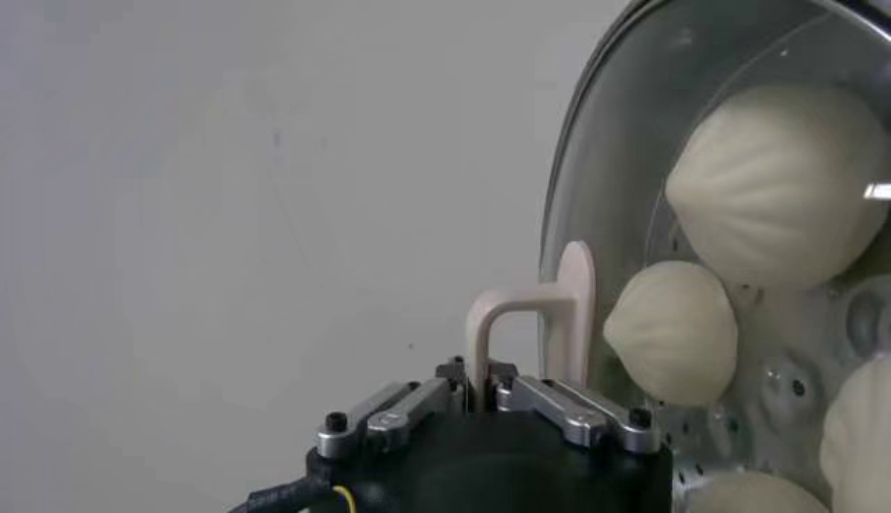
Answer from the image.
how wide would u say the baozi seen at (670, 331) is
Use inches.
2.4 inches
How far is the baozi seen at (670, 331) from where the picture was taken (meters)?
0.224 meters
